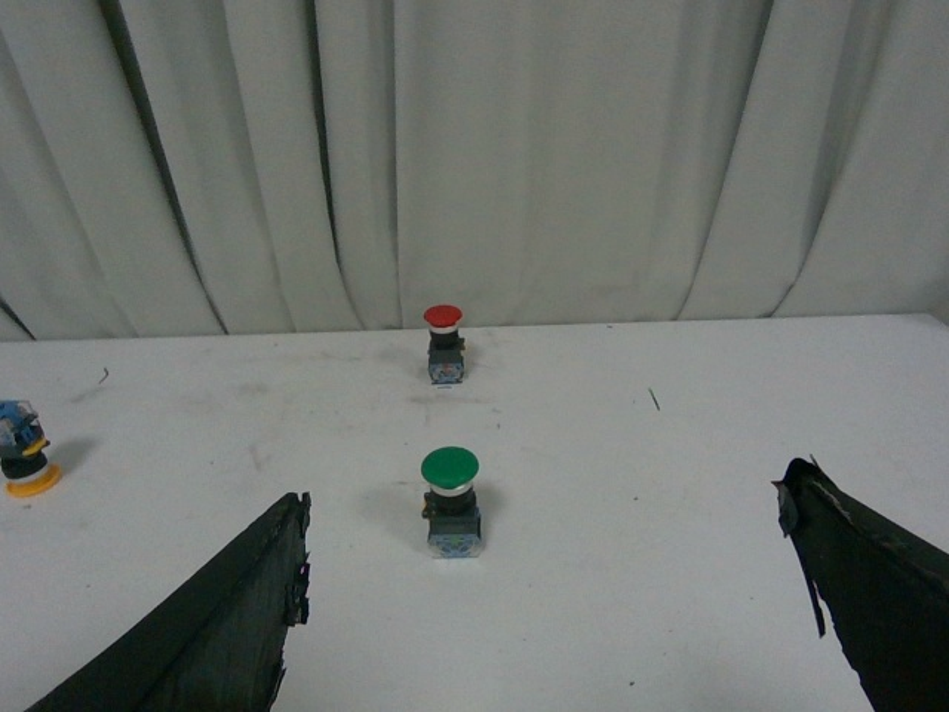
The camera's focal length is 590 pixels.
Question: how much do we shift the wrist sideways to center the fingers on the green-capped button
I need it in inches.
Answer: left 1.0 inches

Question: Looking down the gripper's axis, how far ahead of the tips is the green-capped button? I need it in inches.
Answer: around 8.8 inches

